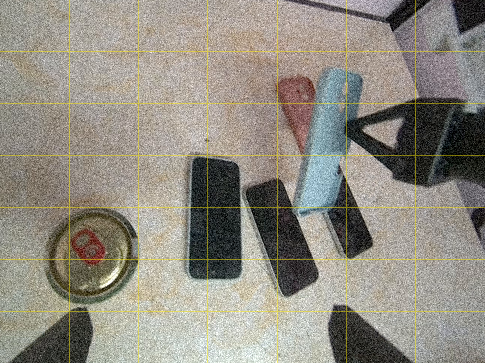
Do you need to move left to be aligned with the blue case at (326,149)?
No
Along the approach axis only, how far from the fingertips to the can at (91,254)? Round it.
7 cm
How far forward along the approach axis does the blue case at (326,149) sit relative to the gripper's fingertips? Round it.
20 cm
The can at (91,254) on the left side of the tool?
Yes
